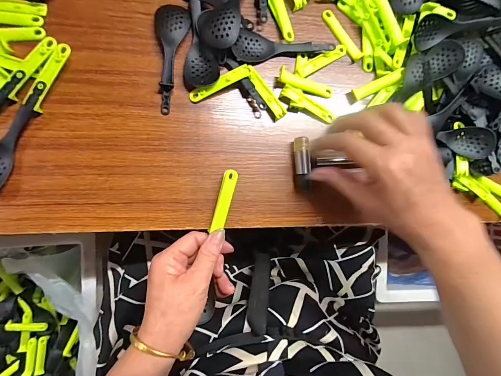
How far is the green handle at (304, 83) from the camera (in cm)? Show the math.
Edge pixels: (279, 72), (331, 96)
Physical span across the view ≈ 7.1 cm
Apparent span = √((331 − 279)² + (96 − 72)²) = 57 px
Focal length ≈ 280 px
Distance = focal length × physical span / apparent span = 280 × 7.1 / 57 = 34.9 cm
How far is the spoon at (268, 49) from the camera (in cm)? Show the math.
Edge pixels: (239, 31), (334, 48)
Physical span across the view ≈ 12.0 cm
Apparent span = √((334 − 239)² + (48 − 31)²) = 97 px
Distance = focal length × physical span / apparent span = 280 × 12.0 / 97 = 34.6 cm
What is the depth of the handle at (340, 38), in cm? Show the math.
Edge pixels: (323, 11), (359, 59)
Physical span across the view ≈ 7.8 cm
Apparent span = √((359 − 323)² + (59 − 11)²) = 60 px
Distance = focal length × physical span / apparent span = 280 × 7.8 / 60 = 36.4 cm
